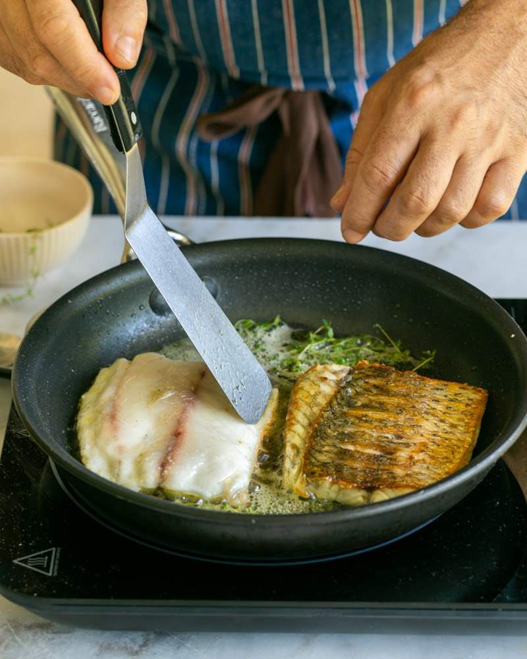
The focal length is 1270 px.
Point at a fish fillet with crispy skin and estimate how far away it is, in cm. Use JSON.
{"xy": [376, 431], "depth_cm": 67.1}
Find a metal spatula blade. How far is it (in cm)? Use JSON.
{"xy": [192, 302], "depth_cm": 68.3}
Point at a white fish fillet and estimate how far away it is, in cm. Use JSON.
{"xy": [168, 429], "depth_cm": 67.9}
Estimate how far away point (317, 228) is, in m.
0.960
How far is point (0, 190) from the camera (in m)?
0.926
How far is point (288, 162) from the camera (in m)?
0.981
